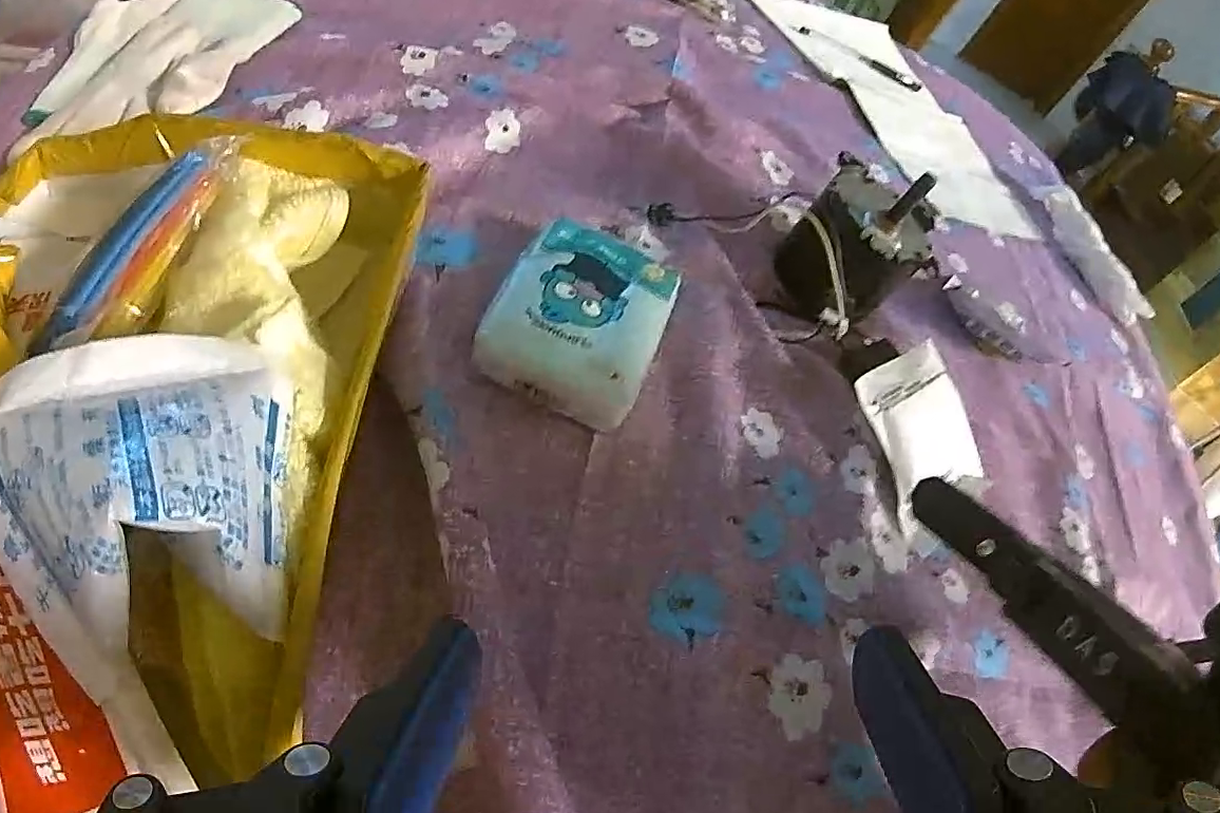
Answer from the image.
To set a cup at the far right of the pair in the image, next to which object should it go, the white pouch at column 921, row 419 or the teal tissue pack at column 578, row 324? the white pouch
Cutting a strip off one side of this photo to lose the white pouch at column 921, row 419 but keep the teal tissue pack at column 578, row 324, which side should I cut, left or right? right
Measuring sideways from the pale yellow towel at column 270, row 250, which edge of the frame, right or left, could a ruler reach in the shortest distance? left
If you read the photo like a line of English text, does the pale yellow towel at column 270, row 250 come after or before the middle? before
